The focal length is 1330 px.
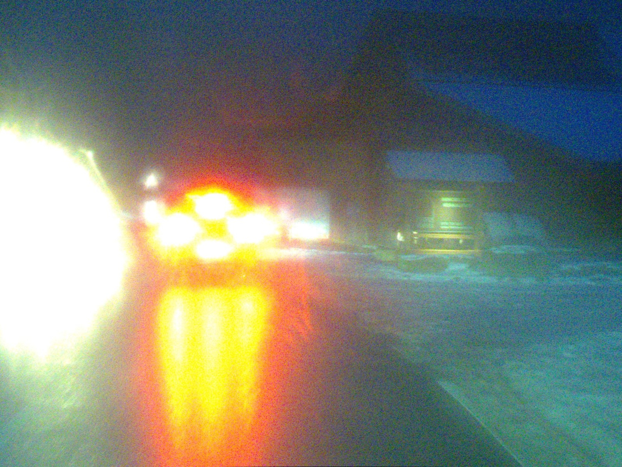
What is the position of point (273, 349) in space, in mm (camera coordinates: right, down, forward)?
(-387, 1202, 13918)

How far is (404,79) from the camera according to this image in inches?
1979

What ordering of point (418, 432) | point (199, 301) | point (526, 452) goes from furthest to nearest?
point (199, 301)
point (418, 432)
point (526, 452)

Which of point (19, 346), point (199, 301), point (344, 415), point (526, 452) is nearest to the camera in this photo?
point (526, 452)

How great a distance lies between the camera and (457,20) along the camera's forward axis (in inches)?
1979

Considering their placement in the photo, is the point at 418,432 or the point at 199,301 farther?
the point at 199,301

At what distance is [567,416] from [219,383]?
3.51 meters

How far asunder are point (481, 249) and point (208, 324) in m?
9.09

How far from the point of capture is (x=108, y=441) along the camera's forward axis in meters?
8.63

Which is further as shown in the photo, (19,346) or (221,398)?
(19,346)

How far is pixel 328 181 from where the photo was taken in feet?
182

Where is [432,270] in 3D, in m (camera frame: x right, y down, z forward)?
(2.46, 0.73, 26.80)

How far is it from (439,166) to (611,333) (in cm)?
1566

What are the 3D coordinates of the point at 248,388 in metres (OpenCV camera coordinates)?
(-0.52, 1.29, 11.18)

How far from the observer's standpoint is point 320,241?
5561 cm

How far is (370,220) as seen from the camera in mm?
53218

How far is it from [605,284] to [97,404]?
54.6 ft

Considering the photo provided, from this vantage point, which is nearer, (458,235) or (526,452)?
(526,452)

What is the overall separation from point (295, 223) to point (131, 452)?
156 ft

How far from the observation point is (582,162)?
3368 centimetres

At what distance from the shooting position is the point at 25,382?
38.0ft

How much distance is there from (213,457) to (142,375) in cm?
408

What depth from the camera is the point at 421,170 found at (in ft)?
102
